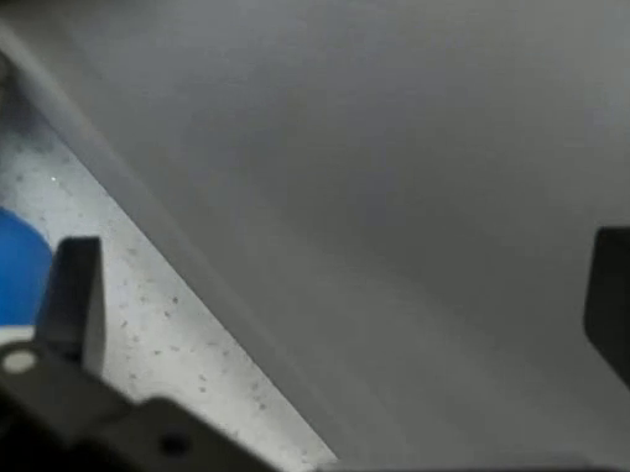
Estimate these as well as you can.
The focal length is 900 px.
Operator: How much distance separates the camera from the point at (69, 283), in centimeters?
Robot: 13.6
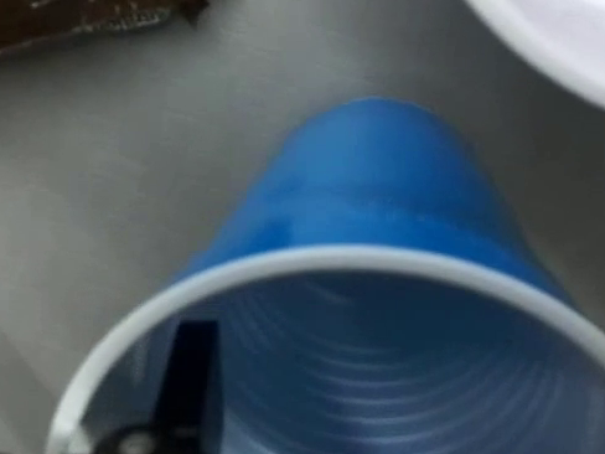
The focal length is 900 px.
Operator: How much distance separates the camera from the point at (221, 9), in centimeters?
Robot: 22.0
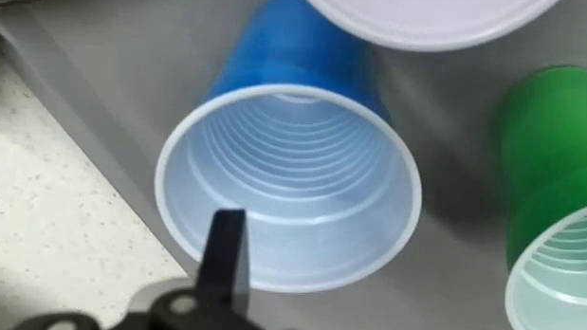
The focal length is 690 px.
Operator: How much distance separates the camera from the green cup at (563, 154), in centimeters?
Robot: 27.3
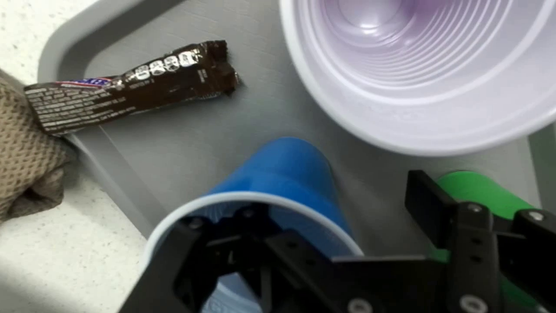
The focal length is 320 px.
Operator: How much distance separates the camera from the brown-wrapped candy bar at (138, 86), in centimeters?
Robot: 18.2
